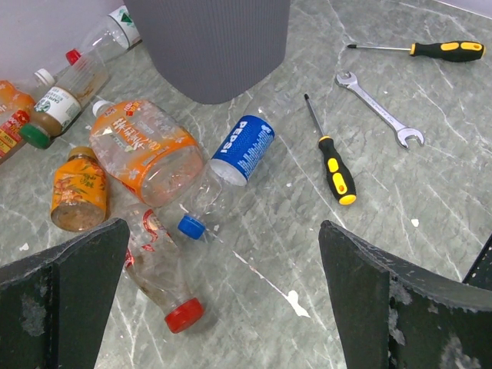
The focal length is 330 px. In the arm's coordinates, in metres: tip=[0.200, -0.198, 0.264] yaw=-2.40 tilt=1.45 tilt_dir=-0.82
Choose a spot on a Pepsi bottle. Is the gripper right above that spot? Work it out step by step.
Pepsi bottle: at (241, 147)
Going straight down, the gripper lands at: (252, 325)
Gap right in the image ≈ -0.006 m
Gap up in the image ≈ 0.197 m
Image right, in the arm's axes = (cos(yaw), sin(yaw)) = (cos(-2.40), sin(-2.40)) = (-0.737, -0.675)
Image up, in the arm's axes = (-sin(yaw), cos(yaw)) = (0.675, -0.737)
Move = gap right × image right + gap up × image up = -0.006 × (-0.737, -0.675) + 0.197 × (0.675, -0.737) = (0.137, -0.141) m
New position = tip + move = (0.200, -0.198) + (0.137, -0.141) = (0.337, -0.339) m
Distance to move = √(0.137² + (-0.141)²) = 0.197 m
Lined up (within 0.02 m)? 0.197 ≥ 0.02, so no
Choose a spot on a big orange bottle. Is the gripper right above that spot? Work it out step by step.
Big orange bottle: at (145, 150)
Going straight down, the gripper lands at: (252, 325)
Gap right in the image ≈ -0.124 m
Gap up in the image ≈ 0.191 m
Image right, in the arm's axes = (cos(yaw), sin(yaw)) = (cos(-2.40), sin(-2.40)) = (-0.737, -0.675)
Image up, in the arm's axes = (-sin(yaw), cos(yaw)) = (0.675, -0.737)
Move = gap right × image right + gap up × image up = -0.124 × (-0.737, -0.675) + 0.191 × (0.675, -0.737) = (0.220, -0.057) m
New position = tip + move = (0.200, -0.198) + (0.220, -0.057) = (0.420, -0.255) m
Distance to move = √(0.220² + (-0.057)²) = 0.227 m
Lined up (within 0.02 m)? 0.227 ≥ 0.02, so no
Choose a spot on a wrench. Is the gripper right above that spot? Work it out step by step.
Wrench: at (380, 111)
Going straight down, the gripper lands at: (252, 325)
Gap right in the image ≈ 0.194 m
Gap up in the image ≈ 0.289 m
Image right, in the arm's axes = (cos(yaw), sin(yaw)) = (cos(-2.40), sin(-2.40)) = (-0.737, -0.675)
Image up, in the arm's axes = (-sin(yaw), cos(yaw)) = (0.675, -0.737)
Move = gap right × image right + gap up × image up = 0.194 × (-0.737, -0.675) + 0.289 × (0.675, -0.737) = (0.052, -0.344) m
New position = tip + move = (0.200, -0.198) + (0.052, -0.344) = (0.252, -0.542) m
Distance to move = √(0.052² + (-0.344)²) = 0.348 m
Lined up (within 0.02 m)? 0.348 ≥ 0.02, so no
